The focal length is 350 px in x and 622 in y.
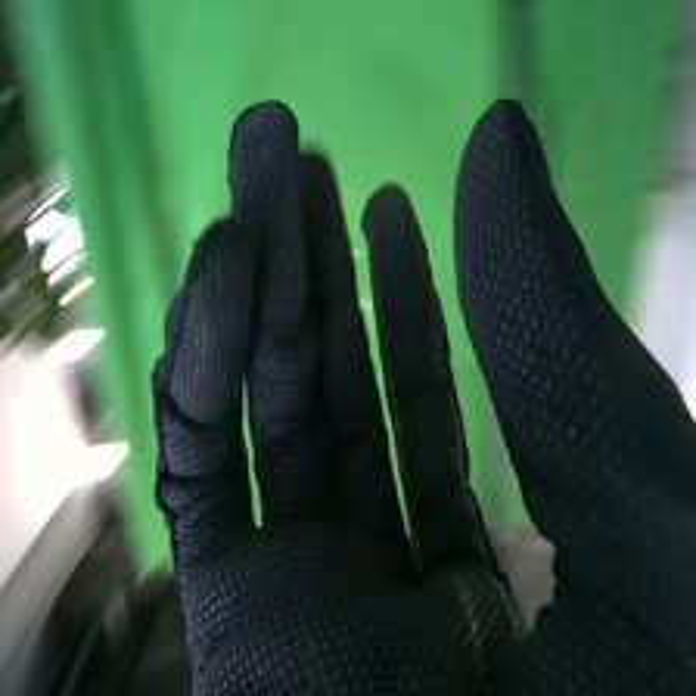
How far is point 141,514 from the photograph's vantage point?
4.172 ft

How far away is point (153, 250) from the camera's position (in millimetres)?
1125

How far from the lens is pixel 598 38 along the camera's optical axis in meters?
1.143

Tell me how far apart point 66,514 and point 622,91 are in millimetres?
4099

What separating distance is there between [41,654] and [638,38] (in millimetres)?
4176

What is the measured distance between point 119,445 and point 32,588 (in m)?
2.392

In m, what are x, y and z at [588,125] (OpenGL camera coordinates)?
(0.811, 0.422, -1.187)

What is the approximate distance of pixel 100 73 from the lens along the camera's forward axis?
1.019 m

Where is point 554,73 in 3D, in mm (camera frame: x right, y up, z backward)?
(667, 503, -1142)

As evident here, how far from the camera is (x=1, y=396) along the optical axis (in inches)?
99.63

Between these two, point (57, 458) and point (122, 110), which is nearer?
point (122, 110)

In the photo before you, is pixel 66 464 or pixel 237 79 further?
pixel 66 464

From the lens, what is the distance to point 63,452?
3.052m

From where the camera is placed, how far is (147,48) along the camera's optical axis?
1.026 metres

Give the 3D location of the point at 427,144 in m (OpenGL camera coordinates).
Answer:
(0.247, 0.368, -1.139)

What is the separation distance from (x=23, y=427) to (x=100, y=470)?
62.7cm

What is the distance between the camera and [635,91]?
1.189 m

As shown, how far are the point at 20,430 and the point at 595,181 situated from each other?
374.5 centimetres

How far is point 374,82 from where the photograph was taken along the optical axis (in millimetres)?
1090

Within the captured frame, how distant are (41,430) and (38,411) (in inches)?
3.58
